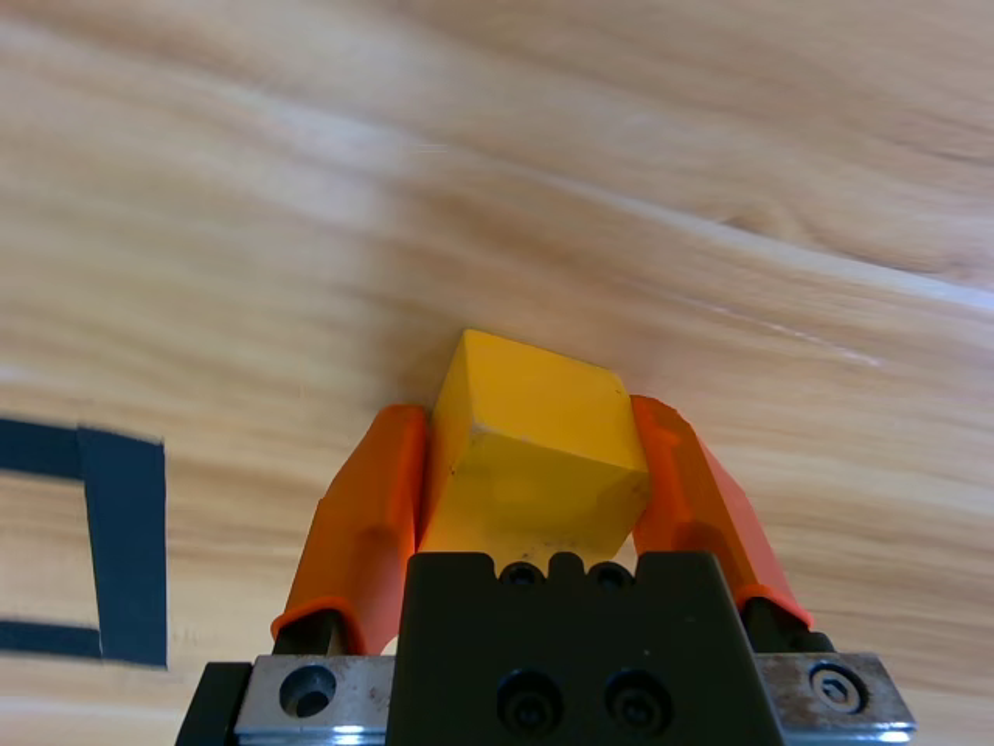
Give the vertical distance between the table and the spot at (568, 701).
Its height is 87 mm.
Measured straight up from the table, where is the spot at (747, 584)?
Its height is 64 mm.
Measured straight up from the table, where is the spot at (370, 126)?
Its height is 0 mm.
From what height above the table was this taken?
It's 120 mm up.
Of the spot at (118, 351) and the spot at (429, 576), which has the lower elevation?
The spot at (118, 351) is lower.
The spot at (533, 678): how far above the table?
Its height is 84 mm.
